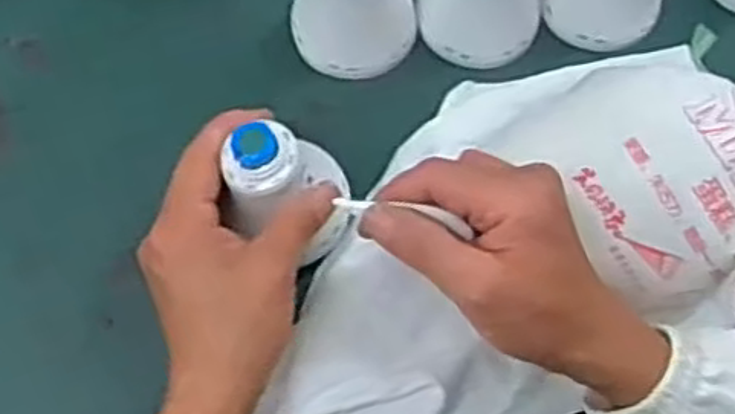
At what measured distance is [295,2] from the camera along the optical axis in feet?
1.734

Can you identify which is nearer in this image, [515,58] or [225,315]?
[225,315]

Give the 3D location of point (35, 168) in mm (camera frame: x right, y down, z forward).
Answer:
(-166, -19, 506)

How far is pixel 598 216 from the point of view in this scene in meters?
0.442

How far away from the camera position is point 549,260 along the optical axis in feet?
1.256

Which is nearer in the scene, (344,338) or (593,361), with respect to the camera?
(593,361)

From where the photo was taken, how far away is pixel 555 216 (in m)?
0.386

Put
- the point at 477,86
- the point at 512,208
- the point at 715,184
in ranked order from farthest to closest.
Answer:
the point at 477,86, the point at 715,184, the point at 512,208

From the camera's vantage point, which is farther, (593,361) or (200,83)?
(200,83)

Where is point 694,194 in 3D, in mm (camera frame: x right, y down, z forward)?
(143, -5, 433)

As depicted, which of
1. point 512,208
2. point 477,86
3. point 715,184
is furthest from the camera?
point 477,86

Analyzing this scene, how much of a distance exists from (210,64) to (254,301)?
169mm

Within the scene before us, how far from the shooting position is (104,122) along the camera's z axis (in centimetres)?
52.5

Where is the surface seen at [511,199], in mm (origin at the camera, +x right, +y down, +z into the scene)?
(55, -3, 382)

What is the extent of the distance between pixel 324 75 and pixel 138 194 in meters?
0.115

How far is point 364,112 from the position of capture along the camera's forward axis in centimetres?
52.4

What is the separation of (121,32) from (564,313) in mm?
288

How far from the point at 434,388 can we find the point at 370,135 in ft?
0.480

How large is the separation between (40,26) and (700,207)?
34.6cm

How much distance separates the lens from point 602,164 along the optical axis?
447 millimetres

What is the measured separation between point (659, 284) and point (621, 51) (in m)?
0.141

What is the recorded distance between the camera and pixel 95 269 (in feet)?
1.607

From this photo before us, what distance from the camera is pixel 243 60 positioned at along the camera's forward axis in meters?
0.535
